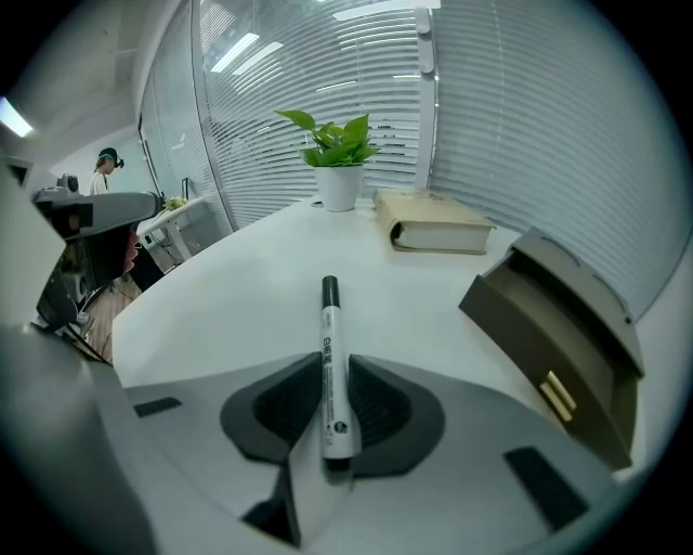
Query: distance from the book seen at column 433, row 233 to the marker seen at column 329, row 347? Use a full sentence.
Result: Between the book seen at column 433, row 233 and the marker seen at column 329, row 347, the distance is 19.6 cm.
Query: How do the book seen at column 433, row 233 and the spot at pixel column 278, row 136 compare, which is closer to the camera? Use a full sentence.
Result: Between the book seen at column 433, row 233 and the spot at pixel column 278, row 136, the one closer to the camera is the book seen at column 433, row 233.
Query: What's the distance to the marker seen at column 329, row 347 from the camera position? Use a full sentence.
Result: The marker seen at column 329, row 347 sits 12.0 cm from the camera.
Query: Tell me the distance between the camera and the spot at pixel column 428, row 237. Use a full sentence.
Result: Measured from the camera, the spot at pixel column 428, row 237 is 21.1 cm away.
